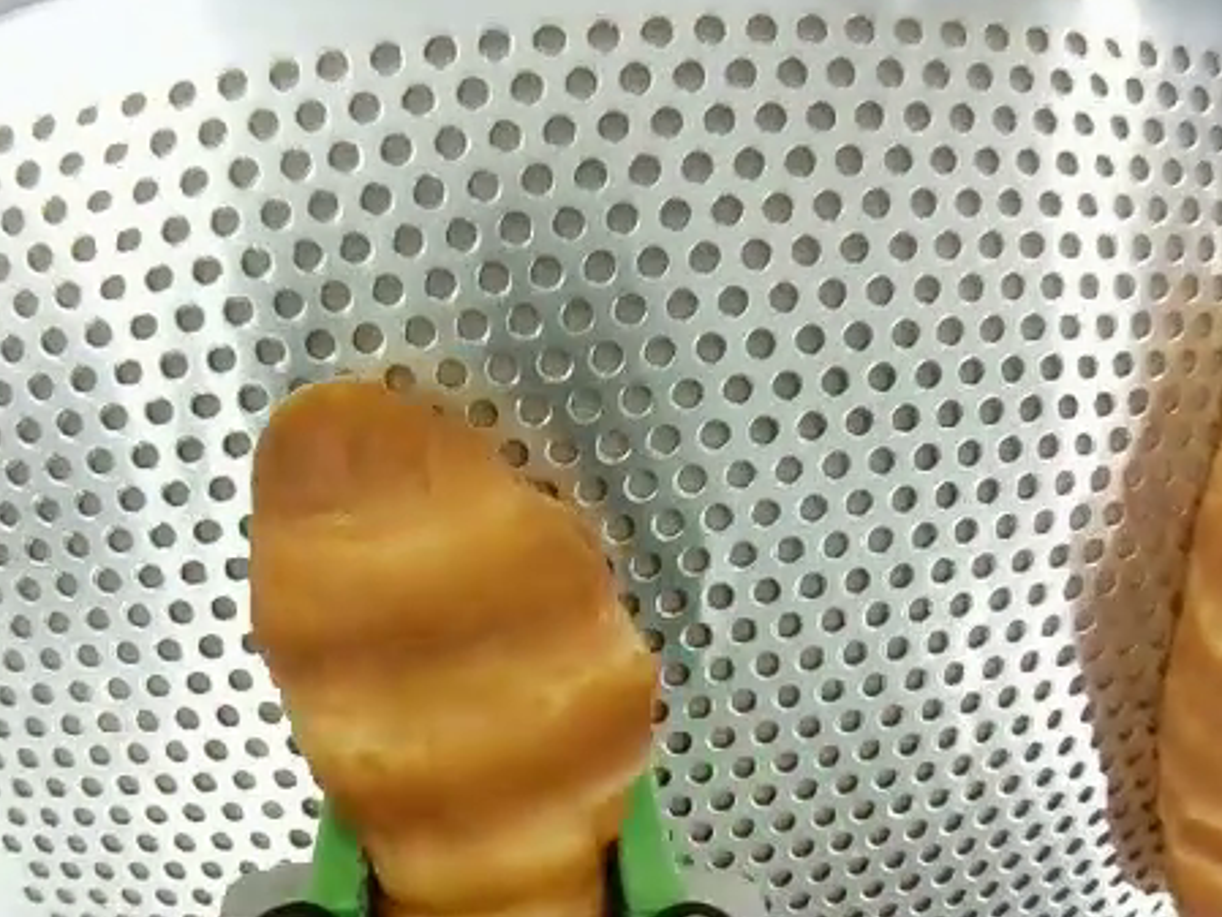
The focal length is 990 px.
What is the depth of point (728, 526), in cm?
16.0
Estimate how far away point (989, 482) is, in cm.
15.7
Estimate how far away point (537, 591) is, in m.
0.114
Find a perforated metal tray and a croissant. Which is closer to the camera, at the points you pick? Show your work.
Perforated metal tray: at (842, 213), depth ≈ 14.1 cm
Croissant: at (461, 662), depth ≈ 11.2 cm
Depths: 11.2 < 14.1
Closer: croissant
